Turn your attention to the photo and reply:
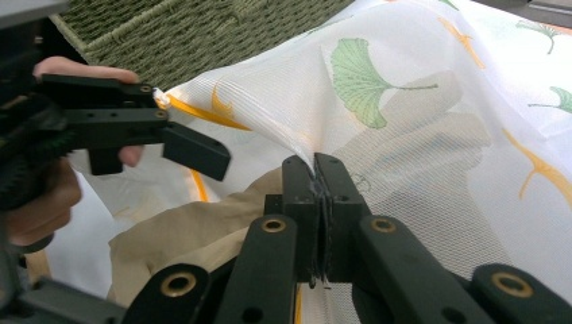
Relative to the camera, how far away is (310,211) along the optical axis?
0.08 m

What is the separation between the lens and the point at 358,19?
9.43 inches

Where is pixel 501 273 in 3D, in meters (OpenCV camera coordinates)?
(0.042, 0.022, 0.057)

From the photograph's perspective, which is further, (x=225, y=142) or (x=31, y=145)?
(x=225, y=142)

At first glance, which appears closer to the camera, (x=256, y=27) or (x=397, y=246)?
(x=397, y=246)

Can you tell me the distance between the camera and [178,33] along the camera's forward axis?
0.932 ft

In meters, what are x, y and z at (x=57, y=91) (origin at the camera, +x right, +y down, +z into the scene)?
(-0.118, -0.037, 0.151)

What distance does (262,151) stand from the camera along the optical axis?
0.29 meters

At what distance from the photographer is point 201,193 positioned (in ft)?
0.90

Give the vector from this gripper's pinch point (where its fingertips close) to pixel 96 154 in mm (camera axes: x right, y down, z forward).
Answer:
(-115, -11, 51)

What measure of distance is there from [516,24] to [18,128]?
43.8 cm

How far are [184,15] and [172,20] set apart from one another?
1.3 cm

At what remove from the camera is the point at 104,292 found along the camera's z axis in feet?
0.79

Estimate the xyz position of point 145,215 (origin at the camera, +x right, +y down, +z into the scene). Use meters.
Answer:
(-0.132, 0.051, 0.276)

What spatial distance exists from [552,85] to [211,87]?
30.0cm

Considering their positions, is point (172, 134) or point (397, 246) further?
point (172, 134)

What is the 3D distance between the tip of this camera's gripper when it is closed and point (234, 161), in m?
0.19

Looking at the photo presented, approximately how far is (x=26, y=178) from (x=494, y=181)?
0.28 meters

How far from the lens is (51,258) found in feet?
0.89

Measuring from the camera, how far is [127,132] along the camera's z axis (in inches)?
6.09

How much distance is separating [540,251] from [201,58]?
329 millimetres

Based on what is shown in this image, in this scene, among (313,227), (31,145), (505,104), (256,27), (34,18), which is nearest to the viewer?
(313,227)

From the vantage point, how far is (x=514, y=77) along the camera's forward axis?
0.906 feet

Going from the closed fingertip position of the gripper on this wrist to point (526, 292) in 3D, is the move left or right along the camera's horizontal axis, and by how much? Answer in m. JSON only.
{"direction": "right", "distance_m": 0.035}

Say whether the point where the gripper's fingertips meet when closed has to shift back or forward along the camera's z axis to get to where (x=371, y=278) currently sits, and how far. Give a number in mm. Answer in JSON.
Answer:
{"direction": "back", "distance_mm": 46}

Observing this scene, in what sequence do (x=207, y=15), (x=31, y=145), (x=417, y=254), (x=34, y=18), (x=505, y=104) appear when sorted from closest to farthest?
(x=417, y=254), (x=34, y=18), (x=31, y=145), (x=505, y=104), (x=207, y=15)

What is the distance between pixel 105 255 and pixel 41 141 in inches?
6.65
